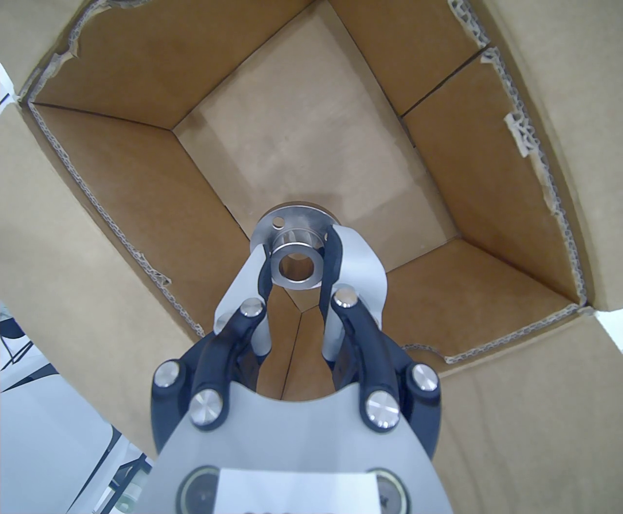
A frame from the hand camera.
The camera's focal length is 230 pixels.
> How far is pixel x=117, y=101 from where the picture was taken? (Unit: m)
Roughly 0.184m
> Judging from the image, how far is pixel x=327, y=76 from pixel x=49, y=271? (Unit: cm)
Roughly 29.2cm
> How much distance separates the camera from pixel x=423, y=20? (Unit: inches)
Roughly 4.5in
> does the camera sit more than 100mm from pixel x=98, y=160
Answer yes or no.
Yes
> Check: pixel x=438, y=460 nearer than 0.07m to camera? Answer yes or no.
No
